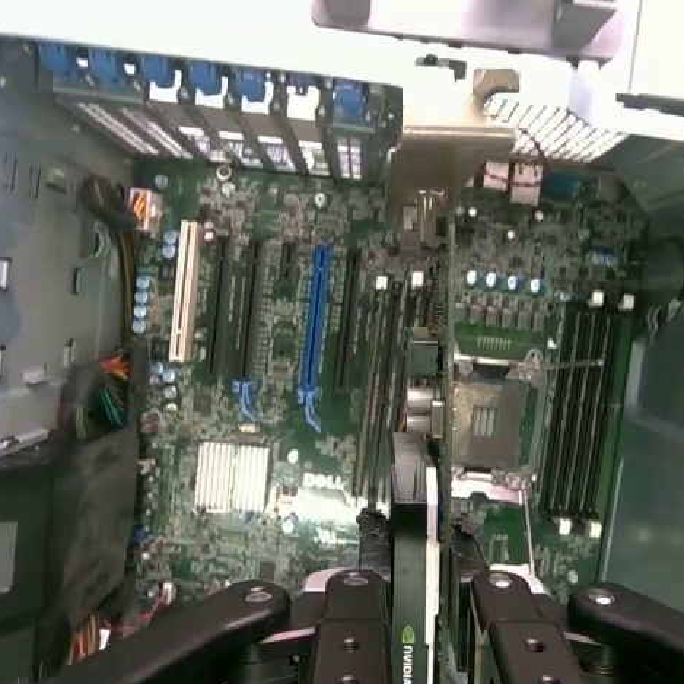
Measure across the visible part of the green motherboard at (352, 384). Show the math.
Actual size: about 30.4 cm
Edges: (150, 378), (621, 394)
Size in the image = sqrt((621 - 150)^2 + (394 - 378)^2) = 471 px
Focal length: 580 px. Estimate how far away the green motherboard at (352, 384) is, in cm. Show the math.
Distance = focal length * actual size / size in the image = 580 * 30.4 / 471 = 37.4 cm
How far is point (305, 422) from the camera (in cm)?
37.1
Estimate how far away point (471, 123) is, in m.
0.113
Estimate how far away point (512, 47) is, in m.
0.376
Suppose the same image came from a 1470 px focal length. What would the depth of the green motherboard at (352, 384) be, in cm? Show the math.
Distance = focal length * actual size / size in the image = 1470 * 30.4 / 471 = 94.9 cm
